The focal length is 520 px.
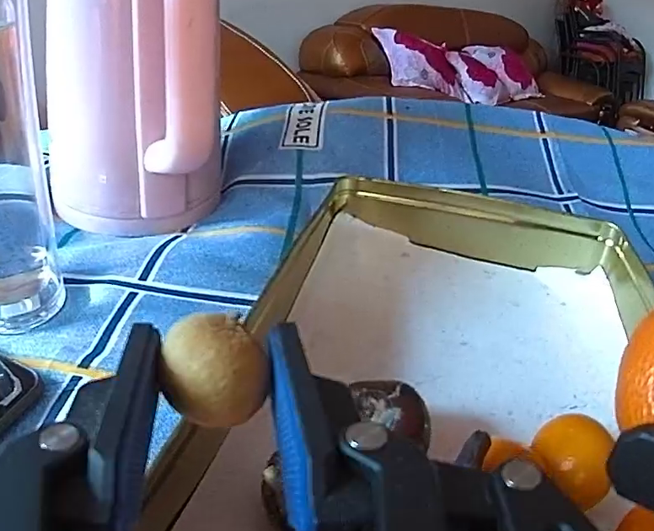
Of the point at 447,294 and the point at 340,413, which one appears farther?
the point at 447,294

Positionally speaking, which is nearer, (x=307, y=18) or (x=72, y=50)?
(x=72, y=50)

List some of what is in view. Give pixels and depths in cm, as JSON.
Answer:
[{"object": "blue checked cloth", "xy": [650, 173], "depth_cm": 43.6}, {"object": "gold tin tray", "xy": [481, 215], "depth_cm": 32.2}, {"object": "small round brown fruit", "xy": [213, 375], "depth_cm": 10.4}, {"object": "pink kettle", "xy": [136, 72], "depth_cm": 28.6}]

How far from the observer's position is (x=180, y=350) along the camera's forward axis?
107 millimetres

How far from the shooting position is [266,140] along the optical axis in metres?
0.444

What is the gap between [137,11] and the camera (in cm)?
26.3

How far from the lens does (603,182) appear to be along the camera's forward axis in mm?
433

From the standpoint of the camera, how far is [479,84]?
253.4 centimetres

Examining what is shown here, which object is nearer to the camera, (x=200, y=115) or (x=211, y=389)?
(x=211, y=389)

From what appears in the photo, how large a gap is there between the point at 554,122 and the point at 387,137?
186 millimetres

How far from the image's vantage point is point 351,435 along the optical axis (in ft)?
0.280

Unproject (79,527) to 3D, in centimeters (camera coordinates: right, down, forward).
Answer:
(-3.5, 4.1, 6.5)

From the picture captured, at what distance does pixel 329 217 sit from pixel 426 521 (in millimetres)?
259

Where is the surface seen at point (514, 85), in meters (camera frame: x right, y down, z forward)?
(1.149, -1.005, 2.778)

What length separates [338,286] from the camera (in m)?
0.289

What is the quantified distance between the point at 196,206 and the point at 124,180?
61 mm

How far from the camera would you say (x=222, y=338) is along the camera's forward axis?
0.109 meters

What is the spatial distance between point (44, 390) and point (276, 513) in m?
0.125
